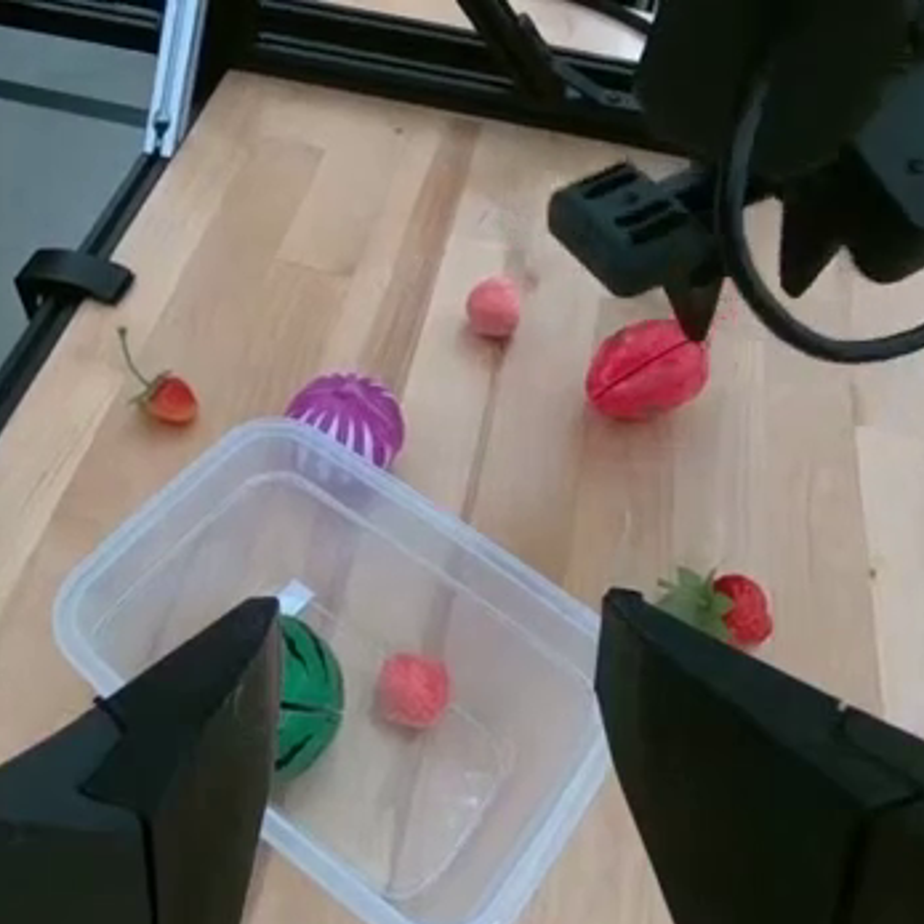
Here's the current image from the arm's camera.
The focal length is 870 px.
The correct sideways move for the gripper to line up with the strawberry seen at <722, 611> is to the right.
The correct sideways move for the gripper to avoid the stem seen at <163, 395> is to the right.
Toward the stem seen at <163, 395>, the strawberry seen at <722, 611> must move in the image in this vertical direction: up.
